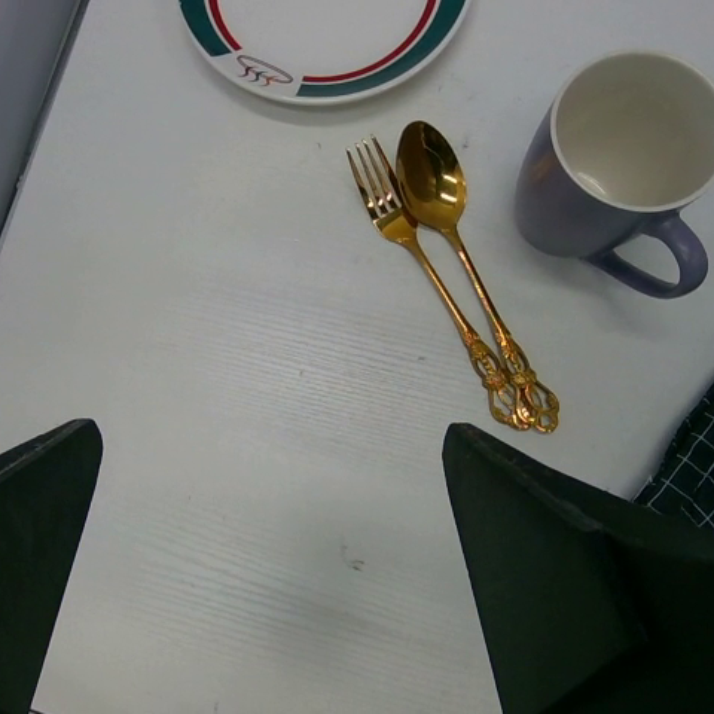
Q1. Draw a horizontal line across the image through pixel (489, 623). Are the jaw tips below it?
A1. No.

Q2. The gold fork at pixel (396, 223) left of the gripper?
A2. No

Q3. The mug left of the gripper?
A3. No

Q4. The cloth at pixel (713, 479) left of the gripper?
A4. No

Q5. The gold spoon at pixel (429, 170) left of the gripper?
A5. No

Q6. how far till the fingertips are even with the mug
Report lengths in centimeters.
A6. I'd say 21.2 cm.

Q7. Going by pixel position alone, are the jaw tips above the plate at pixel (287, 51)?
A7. No.

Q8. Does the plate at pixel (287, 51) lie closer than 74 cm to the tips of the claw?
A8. Yes

